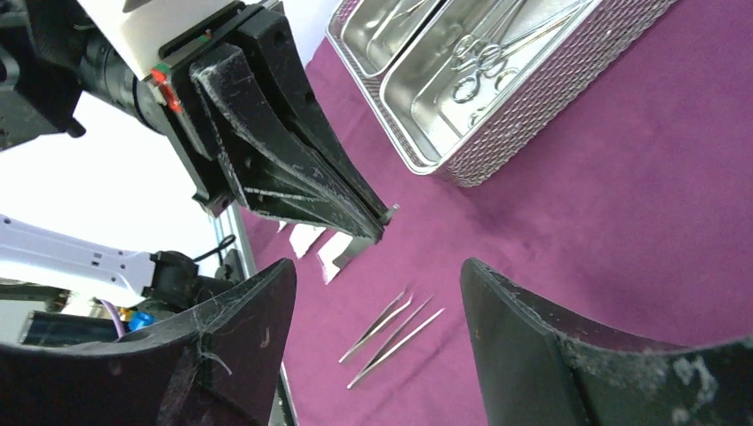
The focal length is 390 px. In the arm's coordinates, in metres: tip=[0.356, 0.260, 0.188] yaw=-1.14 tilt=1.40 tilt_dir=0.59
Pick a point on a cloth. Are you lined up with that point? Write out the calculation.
Cloth: pixel (607, 219)
Where the gripper would land if lowered vertically: (560, 325)
Error right in the picture ≈ 0.047 m
Error up in the picture ≈ 0.066 m
Picture right, in the arm's axes = (cos(yaw), sin(yaw)) = (cos(-1.14), sin(-1.14)) = (0.418, -0.909)
Picture up, in the arm's axes = (-sin(yaw), cos(yaw)) = (0.909, 0.418)
Move = error right × picture right + error up × picture up = 0.047 × (0.418, -0.909) + 0.066 × (0.909, 0.418) = (0.080, -0.015) m
New position = tip + move = (0.356, 0.260) + (0.080, -0.015) = (0.436, 0.245) m
Length of the move = √(0.080² + (-0.015)²) = 0.081 m
Lined up (within 0.02 m)? 0.081 ≥ 0.02, so no
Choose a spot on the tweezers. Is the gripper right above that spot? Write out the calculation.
Tweezers: pixel (388, 350)
Where the gripper would land if lowered vertically: (560, 325)
Error right in the picture ≈ -0.161 m
Error up in the picture ≈ -0.001 m
Picture right, in the arm's axes = (cos(yaw), sin(yaw)) = (cos(-1.14), sin(-1.14)) = (0.418, -0.909)
Picture up, in the arm's axes = (-sin(yaw), cos(yaw)) = (0.909, 0.418)
Move = error right × picture right + error up × picture up = -0.161 × (0.418, -0.909) + (-0.001) × (0.909, 0.418) = (-0.068, 0.146) m
New position = tip + move = (0.356, 0.260) + (-0.068, 0.146) = (0.288, 0.406) m
Length of the move = √((-0.068)² + 0.146²) = 0.161 m
Lined up (within 0.02 m)? 0.161 ≥ 0.02, so no
